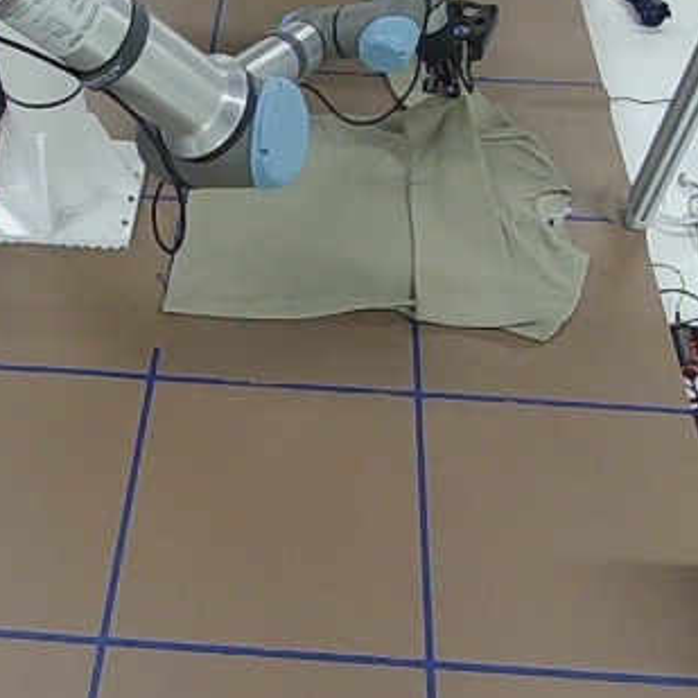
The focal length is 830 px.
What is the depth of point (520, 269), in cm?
137.6
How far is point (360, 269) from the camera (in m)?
1.378
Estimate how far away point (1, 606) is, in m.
1.045
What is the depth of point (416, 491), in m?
1.141
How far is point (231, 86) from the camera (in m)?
0.851
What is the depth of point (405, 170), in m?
1.510
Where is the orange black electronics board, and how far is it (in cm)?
(694, 346), 137.4 cm
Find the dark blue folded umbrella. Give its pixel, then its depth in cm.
(644, 1), 198.3 cm
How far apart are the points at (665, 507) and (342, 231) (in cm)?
66.8
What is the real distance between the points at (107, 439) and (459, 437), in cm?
50.3
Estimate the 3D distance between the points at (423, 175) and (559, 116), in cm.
35.4
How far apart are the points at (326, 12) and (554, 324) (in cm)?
58.1
